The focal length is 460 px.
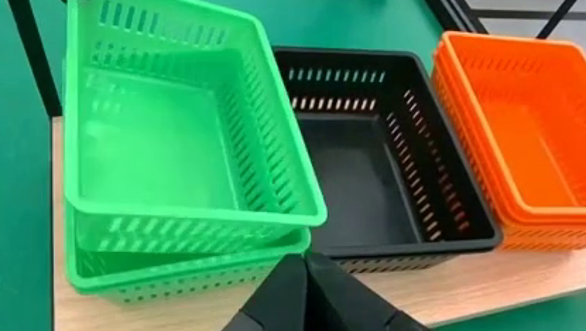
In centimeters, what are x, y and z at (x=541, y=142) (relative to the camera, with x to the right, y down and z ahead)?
(19.3, -1.7, 37.4)

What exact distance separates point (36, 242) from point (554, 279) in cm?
35.3

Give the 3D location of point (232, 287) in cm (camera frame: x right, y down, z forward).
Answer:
(-3.5, 7.0, 25.6)

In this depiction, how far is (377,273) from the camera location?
0.290 metres

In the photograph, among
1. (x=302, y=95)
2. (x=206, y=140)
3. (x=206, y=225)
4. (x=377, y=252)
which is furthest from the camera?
(x=302, y=95)

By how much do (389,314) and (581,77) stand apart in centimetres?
34.9

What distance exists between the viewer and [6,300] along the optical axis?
0.271 meters

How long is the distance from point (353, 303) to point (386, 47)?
1.556 ft

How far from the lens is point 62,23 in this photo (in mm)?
444

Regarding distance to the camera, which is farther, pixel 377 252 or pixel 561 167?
pixel 561 167

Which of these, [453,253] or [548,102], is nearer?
[453,253]

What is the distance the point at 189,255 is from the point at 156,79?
0.139 meters

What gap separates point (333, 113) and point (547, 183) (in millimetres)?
164

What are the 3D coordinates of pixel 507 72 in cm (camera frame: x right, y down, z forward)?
(16.2, -7.0, 36.6)

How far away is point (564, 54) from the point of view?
0.360 metres

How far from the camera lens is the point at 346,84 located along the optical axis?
0.344 meters

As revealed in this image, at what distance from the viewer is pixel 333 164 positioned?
0.337 meters

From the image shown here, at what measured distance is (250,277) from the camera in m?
0.241

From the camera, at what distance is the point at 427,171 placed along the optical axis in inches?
12.35

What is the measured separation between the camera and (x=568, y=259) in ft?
1.079

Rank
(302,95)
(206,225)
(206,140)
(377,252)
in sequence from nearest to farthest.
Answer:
(206,225) < (377,252) < (206,140) < (302,95)

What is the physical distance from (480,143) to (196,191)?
0.171 meters
